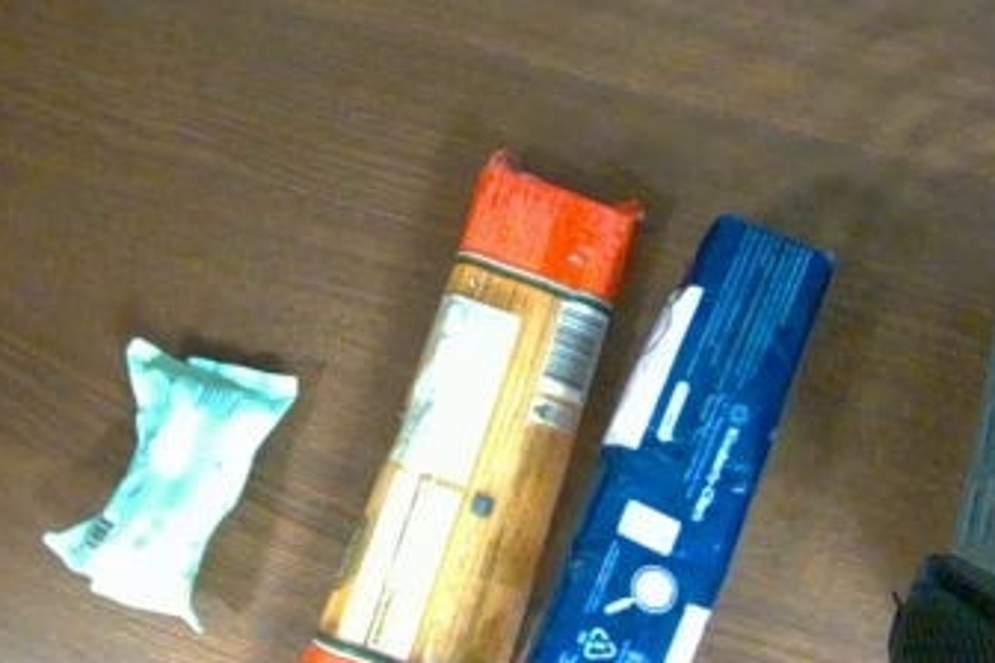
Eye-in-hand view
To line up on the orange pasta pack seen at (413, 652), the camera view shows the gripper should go down.
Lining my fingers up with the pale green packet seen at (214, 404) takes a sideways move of 10 centimetres left.
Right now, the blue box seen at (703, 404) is 32 centimetres from the gripper tips.
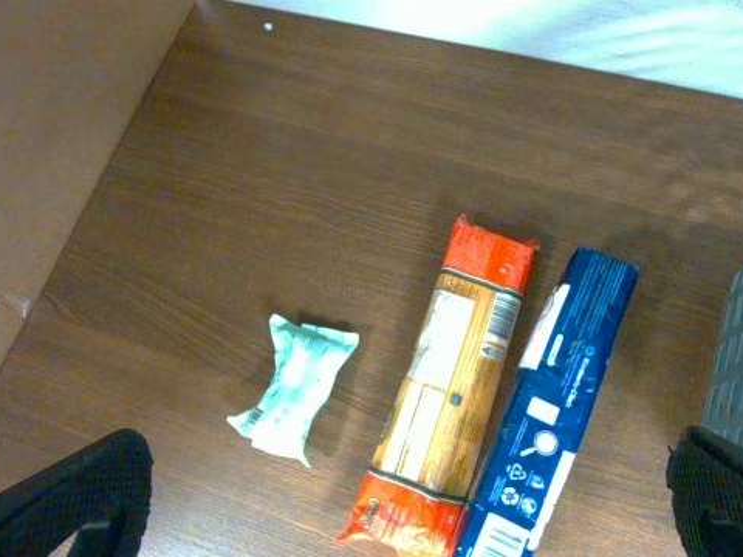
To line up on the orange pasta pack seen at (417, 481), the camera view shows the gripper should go down.
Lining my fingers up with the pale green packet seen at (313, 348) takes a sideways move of 10 centimetres left.
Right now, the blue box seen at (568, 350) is 31 centimetres from the gripper tips.
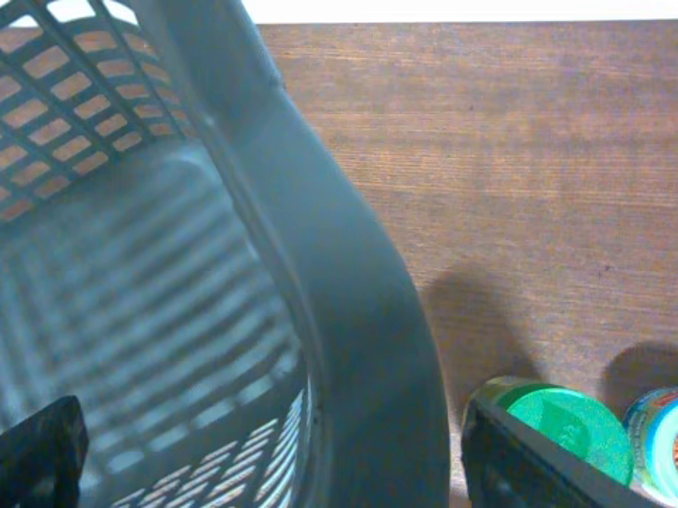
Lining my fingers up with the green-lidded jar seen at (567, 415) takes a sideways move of 15 centimetres right.
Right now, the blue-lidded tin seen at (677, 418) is 30 centimetres from the gripper tips.
